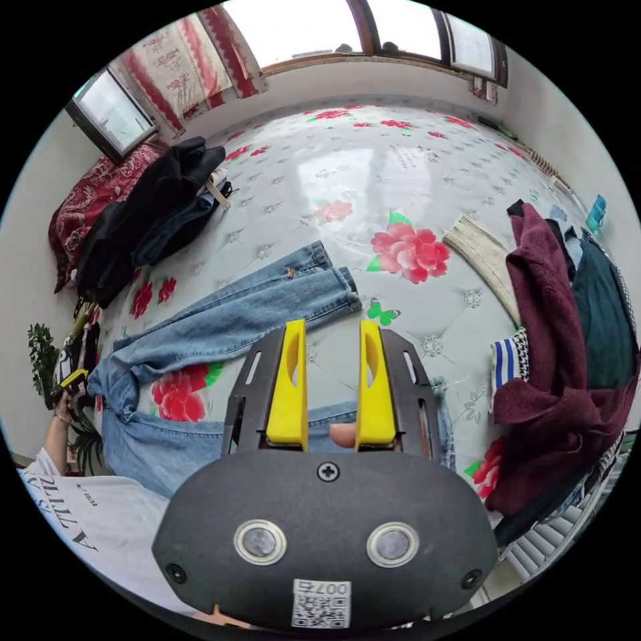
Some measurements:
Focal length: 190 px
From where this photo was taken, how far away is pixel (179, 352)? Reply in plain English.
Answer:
The camera sees pixel (179, 352) at a depth of 30.5 cm.
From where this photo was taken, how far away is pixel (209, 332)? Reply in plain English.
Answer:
The camera sees pixel (209, 332) at a depth of 32.1 cm.
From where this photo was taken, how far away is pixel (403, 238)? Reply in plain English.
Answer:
The camera sees pixel (403, 238) at a depth of 31.3 cm.
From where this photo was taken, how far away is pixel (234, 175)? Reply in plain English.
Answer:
The camera sees pixel (234, 175) at a depth of 52.1 cm.
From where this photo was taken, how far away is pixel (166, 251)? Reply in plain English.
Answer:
The camera sees pixel (166, 251) at a depth of 43.5 cm.
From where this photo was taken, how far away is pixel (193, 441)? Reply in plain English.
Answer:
The camera sees pixel (193, 441) at a depth of 26.6 cm.
